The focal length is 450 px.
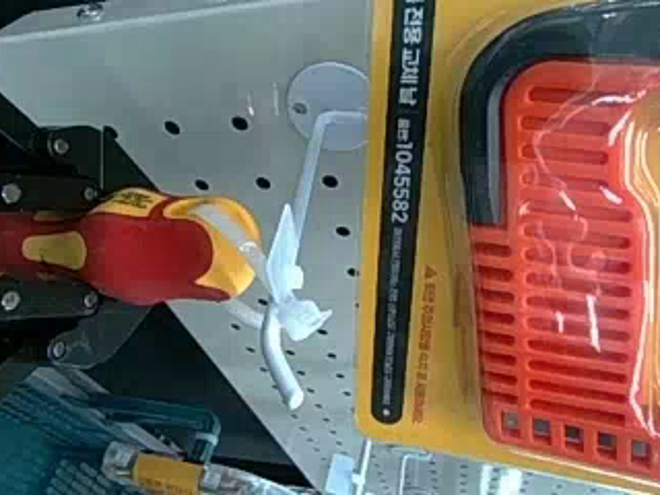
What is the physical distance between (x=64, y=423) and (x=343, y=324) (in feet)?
1.10

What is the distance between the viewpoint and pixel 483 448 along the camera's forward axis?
107mm

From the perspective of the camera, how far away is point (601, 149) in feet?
0.24

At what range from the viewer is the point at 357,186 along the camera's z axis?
0.596ft

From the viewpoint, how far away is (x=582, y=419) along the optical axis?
89 mm

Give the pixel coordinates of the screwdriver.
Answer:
(149, 248)

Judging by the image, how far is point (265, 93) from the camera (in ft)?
0.52

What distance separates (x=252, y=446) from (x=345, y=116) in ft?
1.86

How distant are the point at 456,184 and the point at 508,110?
17 mm

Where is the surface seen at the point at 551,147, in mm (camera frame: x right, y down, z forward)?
(39, -17, 76)

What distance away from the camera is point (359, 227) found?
0.653 ft

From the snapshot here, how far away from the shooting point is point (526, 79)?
7.3 centimetres

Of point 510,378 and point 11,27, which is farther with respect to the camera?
point 11,27

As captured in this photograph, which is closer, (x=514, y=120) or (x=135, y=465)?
(x=514, y=120)

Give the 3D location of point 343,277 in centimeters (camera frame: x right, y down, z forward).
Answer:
(0.7, 1.5, 22.7)

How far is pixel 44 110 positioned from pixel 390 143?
0.16 meters

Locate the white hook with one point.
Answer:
[281,355]

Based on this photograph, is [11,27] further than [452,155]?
Yes

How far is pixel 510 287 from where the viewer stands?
85 mm
